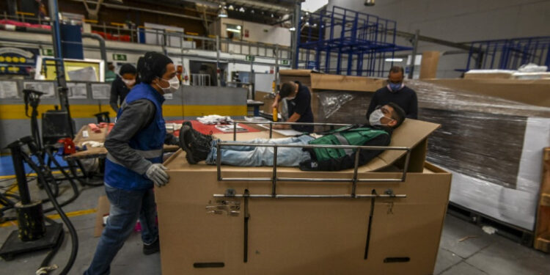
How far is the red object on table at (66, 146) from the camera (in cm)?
275.2
